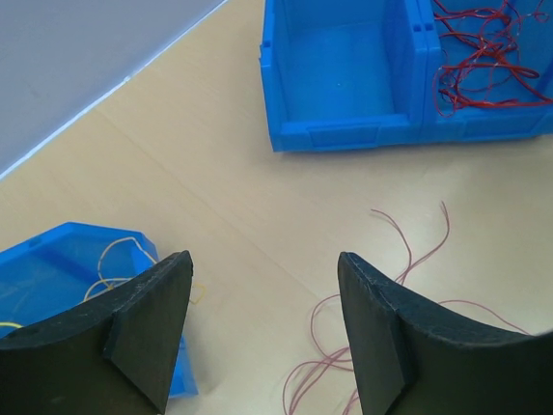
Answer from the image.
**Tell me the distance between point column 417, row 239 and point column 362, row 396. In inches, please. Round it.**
about 11 in

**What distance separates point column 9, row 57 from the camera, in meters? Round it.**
about 0.43 m

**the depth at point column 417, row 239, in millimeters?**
about 368 mm

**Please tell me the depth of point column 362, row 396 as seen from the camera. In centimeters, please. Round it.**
about 11 cm

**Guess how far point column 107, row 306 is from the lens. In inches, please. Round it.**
about 4 in

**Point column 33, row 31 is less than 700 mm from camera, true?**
yes

